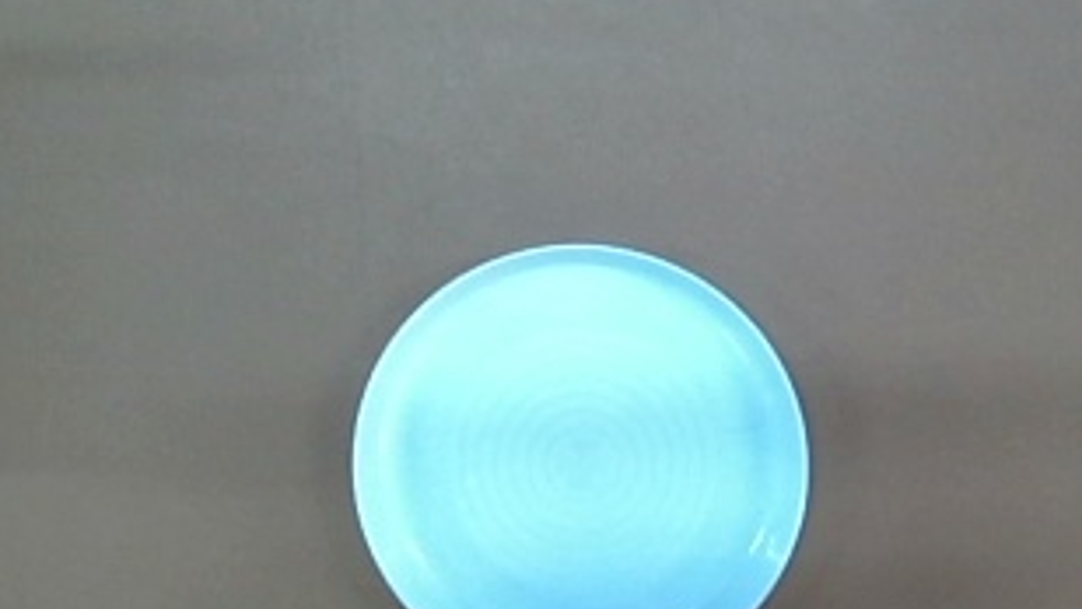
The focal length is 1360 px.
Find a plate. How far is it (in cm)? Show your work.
Location: (583, 463)
Edges: (355, 467), (807, 467)
Apparent span = 807 - 355 = 452 px
Physical span ≈ 18.7 cm
Depth = focal length * physical span / apparent span = 1360 * 18.7 / 452 = 56.3 cm
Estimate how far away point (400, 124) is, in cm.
53.8
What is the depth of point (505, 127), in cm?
53.9
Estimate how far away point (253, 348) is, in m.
0.556
